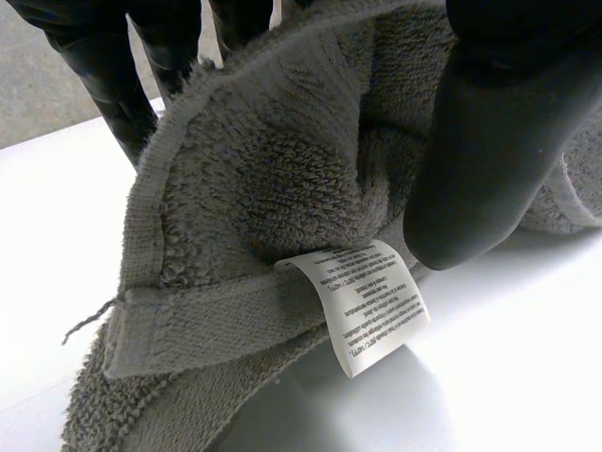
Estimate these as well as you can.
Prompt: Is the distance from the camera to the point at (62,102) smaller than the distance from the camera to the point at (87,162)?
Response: No.

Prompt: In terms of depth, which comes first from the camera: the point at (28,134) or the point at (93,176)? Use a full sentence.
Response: Out of the point at (28,134) and the point at (93,176), closest to the camera is the point at (93,176).

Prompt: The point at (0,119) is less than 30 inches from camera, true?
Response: Yes.

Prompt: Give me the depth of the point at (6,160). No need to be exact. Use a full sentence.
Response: From the viewpoint of this photo, the point at (6,160) is 21 inches away.

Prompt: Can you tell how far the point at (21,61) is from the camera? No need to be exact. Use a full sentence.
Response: Relative to the camera, the point at (21,61) sits at a depth of 22 inches.

